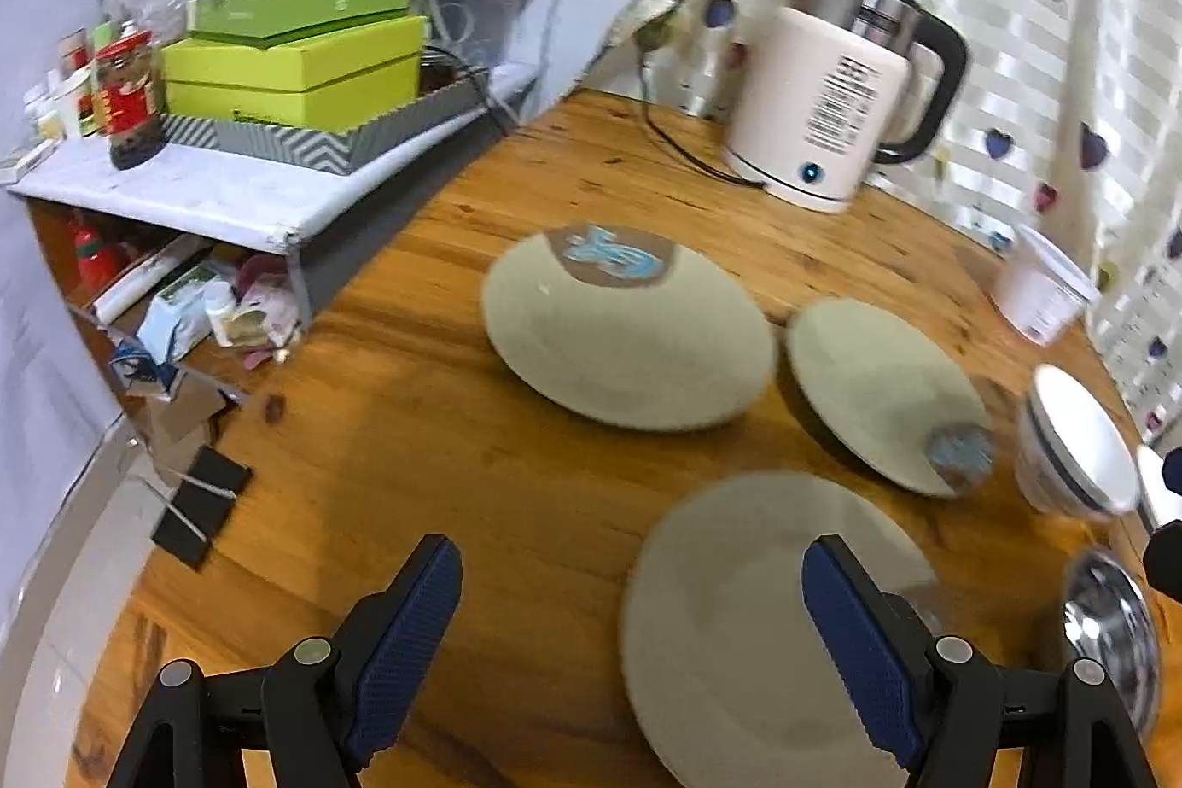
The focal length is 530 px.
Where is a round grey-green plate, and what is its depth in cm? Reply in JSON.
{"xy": [623, 326], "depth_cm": 26.7}
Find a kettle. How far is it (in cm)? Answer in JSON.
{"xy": [827, 75], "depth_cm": 36.1}
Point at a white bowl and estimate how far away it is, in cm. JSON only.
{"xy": [1074, 464], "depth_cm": 21.1}
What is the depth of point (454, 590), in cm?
10.4
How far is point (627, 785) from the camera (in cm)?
13.9
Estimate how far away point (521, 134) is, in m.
0.421
